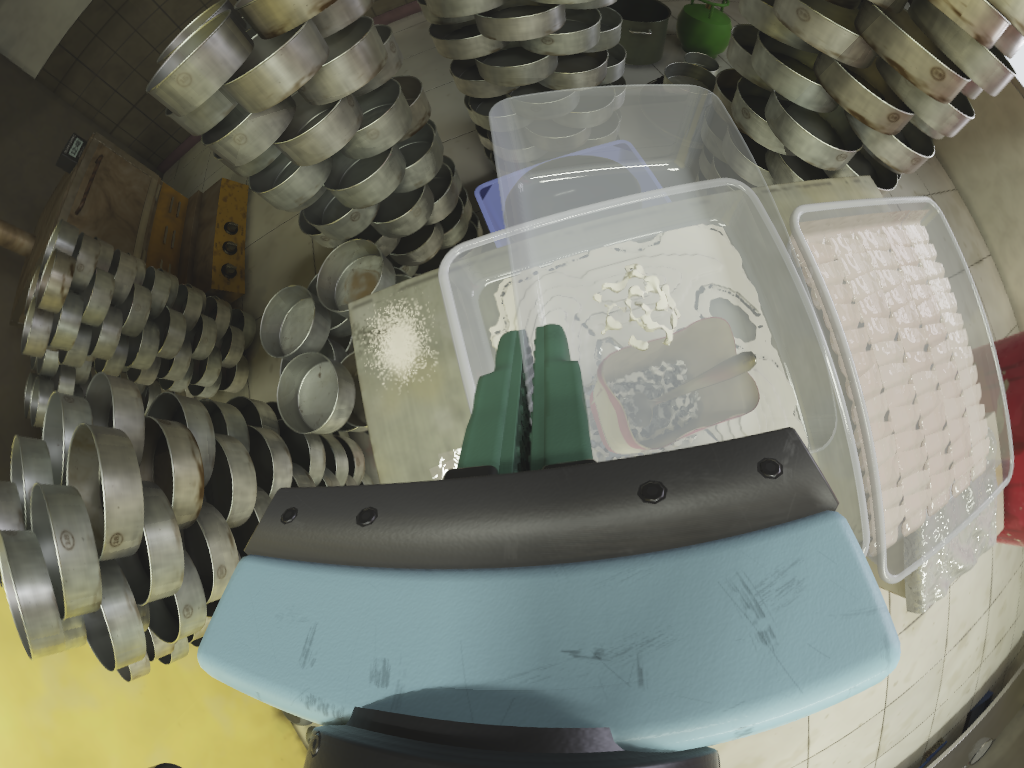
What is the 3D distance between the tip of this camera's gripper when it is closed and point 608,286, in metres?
0.06

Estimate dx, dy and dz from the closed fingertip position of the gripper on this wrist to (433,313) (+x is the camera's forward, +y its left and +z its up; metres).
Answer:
(0.254, 0.093, 0.062)

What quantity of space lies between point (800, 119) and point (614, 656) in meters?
0.84

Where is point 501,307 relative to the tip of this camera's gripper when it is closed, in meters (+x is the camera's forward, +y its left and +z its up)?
(0.240, 0.020, 0.064)

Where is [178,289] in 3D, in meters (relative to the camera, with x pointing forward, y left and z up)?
(0.977, 1.158, 0.328)

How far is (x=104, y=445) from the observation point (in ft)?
0.90

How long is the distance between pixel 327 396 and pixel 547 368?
728 mm

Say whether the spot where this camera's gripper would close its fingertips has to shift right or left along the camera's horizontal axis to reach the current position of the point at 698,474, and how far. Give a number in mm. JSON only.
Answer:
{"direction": "right", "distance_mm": 21}

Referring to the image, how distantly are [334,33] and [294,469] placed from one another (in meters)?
0.82

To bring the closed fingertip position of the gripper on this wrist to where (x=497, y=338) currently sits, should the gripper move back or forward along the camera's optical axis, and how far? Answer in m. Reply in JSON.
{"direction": "forward", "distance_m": 0.232}

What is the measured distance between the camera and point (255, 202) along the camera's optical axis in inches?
56.37

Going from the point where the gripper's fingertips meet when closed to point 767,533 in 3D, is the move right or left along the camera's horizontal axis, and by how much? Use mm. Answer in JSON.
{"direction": "right", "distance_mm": 27}

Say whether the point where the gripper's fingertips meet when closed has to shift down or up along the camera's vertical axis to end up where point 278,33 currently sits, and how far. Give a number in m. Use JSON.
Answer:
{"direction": "up", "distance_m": 0.423}

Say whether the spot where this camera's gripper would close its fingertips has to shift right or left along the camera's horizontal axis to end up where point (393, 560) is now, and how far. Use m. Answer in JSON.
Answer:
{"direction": "left", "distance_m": 0.028}

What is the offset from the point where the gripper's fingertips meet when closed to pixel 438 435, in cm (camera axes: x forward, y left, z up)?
(23.2, 8.3, -6.5)

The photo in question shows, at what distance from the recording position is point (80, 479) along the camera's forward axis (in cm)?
29.8

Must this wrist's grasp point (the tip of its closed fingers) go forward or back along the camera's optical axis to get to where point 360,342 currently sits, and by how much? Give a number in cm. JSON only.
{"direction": "forward", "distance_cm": 26.4}

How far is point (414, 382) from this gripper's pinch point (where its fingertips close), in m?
0.27

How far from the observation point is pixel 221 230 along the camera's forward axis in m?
1.27

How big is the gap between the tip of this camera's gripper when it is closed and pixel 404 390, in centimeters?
27.5
